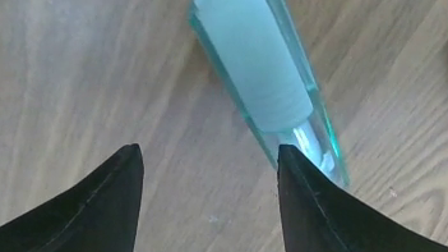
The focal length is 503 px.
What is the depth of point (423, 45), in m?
0.154
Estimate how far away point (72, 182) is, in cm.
18.8
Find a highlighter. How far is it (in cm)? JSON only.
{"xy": [257, 55], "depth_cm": 14.4}
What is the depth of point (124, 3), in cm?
15.4
